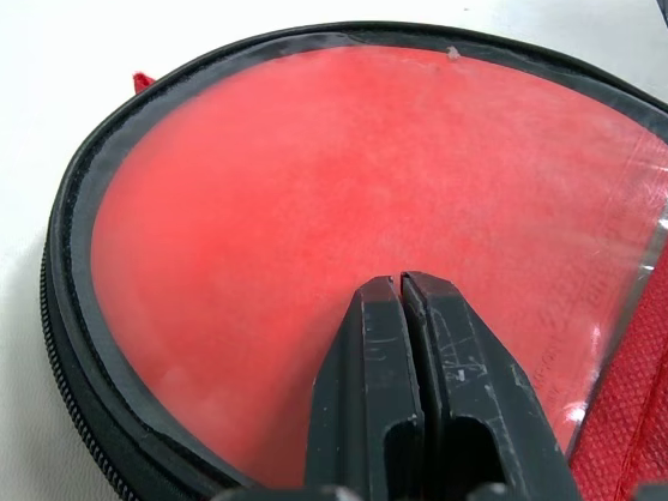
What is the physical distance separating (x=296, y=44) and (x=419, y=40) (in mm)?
45

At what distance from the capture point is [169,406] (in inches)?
3.70

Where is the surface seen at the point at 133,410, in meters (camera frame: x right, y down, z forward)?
(-0.037, 0.030, 0.090)

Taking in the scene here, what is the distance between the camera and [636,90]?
0.16 meters

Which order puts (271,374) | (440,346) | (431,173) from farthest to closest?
1. (431,173)
2. (271,374)
3. (440,346)

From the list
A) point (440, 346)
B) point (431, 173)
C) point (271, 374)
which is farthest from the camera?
point (431, 173)

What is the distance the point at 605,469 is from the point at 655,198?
82 mm

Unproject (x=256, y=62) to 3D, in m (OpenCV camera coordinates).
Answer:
(-0.027, -0.065, 0.163)

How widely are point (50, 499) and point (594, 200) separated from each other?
0.15 metres

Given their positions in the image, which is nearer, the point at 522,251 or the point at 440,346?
the point at 440,346

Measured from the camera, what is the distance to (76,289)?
0.350 feet

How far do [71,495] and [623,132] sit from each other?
0.600 feet

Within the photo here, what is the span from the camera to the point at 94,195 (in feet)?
0.41

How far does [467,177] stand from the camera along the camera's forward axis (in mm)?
135

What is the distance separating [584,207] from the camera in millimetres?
127

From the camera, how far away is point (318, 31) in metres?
0.17

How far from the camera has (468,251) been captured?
119 millimetres

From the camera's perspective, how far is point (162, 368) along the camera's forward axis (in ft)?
0.33

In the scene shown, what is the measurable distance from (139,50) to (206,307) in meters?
0.18

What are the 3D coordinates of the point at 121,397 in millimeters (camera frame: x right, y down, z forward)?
(-41, 28, 93)

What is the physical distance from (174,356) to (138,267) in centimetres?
2.6

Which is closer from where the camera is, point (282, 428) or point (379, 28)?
point (282, 428)

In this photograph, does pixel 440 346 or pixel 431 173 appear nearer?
pixel 440 346
